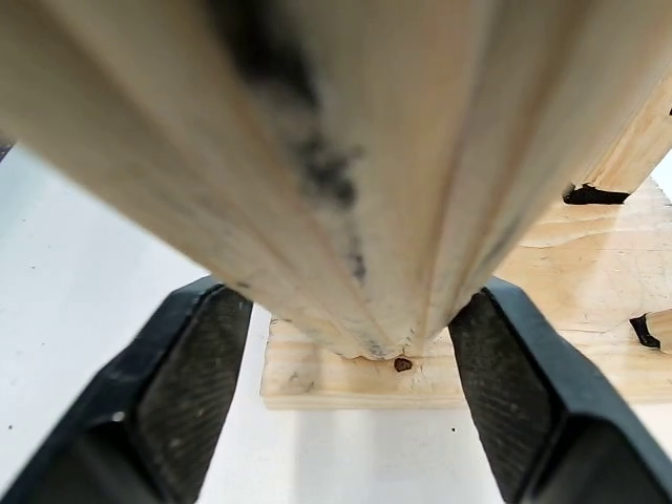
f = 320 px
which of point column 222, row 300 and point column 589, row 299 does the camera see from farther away point column 589, row 299
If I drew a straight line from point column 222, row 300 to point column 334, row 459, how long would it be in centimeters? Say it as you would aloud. ten centimetres
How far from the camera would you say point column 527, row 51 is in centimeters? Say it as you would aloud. four centimetres
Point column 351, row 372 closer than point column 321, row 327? no
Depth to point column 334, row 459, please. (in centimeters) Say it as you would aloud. thirteen centimetres
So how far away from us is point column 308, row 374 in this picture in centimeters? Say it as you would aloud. fourteen centimetres
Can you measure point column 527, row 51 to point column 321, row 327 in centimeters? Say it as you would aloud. seven centimetres
